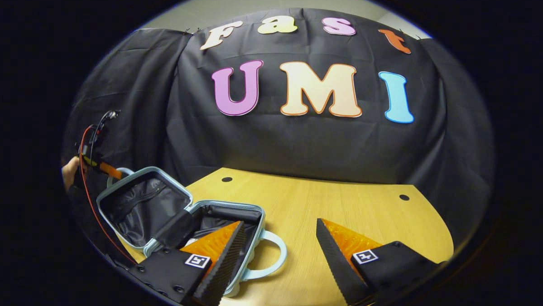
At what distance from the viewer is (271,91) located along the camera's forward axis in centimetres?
60.7

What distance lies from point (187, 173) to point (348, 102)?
104.1 centimetres

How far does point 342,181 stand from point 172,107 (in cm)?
111.5

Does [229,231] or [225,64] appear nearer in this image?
[229,231]

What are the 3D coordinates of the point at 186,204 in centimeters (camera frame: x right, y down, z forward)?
(-28.7, 18.9, 39.3)

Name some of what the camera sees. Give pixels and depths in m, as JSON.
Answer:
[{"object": "table", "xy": [351, 211], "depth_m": 0.417}, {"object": "suitcase", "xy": [179, 216], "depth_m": 0.310}]

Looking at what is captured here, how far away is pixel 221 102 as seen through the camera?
0.672m

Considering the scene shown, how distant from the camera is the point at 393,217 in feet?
1.065

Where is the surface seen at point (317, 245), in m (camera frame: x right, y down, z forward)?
(0.118, 0.273, 0.291)

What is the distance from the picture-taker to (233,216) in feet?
1.241

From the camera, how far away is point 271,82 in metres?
0.596

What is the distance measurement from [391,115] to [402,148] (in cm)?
19.0

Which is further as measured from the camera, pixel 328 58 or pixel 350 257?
pixel 328 58

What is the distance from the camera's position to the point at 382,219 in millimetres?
337

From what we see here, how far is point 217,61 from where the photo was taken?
24.41 inches

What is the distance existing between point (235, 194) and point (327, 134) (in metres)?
0.489

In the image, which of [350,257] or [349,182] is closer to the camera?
[350,257]

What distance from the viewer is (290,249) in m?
0.287
